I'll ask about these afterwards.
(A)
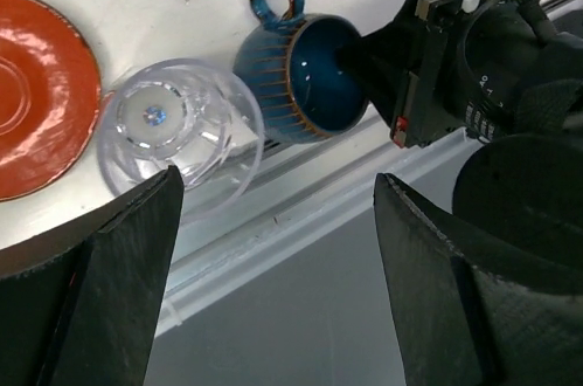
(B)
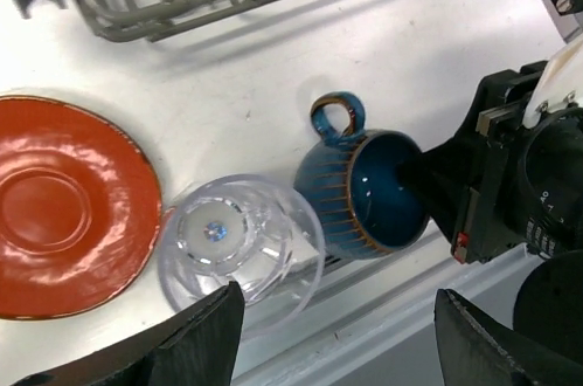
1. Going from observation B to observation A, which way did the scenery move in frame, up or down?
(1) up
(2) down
(1)
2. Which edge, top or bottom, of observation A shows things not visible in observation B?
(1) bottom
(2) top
(1)
